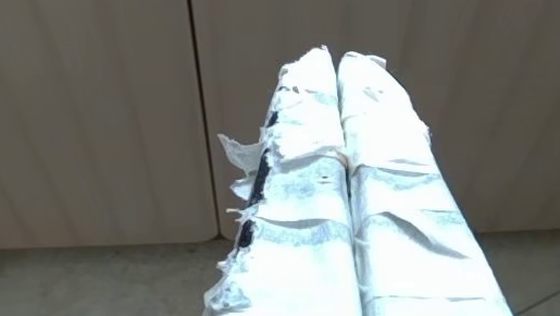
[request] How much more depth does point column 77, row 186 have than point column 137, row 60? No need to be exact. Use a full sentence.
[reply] With point column 137, row 60 set to zero depth, point column 77, row 186 sits at 15 centimetres.
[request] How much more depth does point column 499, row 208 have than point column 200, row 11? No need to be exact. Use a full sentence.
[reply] With point column 200, row 11 set to zero depth, point column 499, row 208 sits at 27 centimetres.
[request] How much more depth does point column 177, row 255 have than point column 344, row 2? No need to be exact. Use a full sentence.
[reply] With point column 344, row 2 set to zero depth, point column 177, row 255 sits at 35 centimetres.
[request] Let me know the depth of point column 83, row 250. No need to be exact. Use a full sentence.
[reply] Point column 83, row 250 has a depth from the camera of 83 centimetres.
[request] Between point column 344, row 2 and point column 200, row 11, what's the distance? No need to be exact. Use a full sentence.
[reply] The real-world distance between point column 344, row 2 and point column 200, row 11 is approximately 10 centimetres.
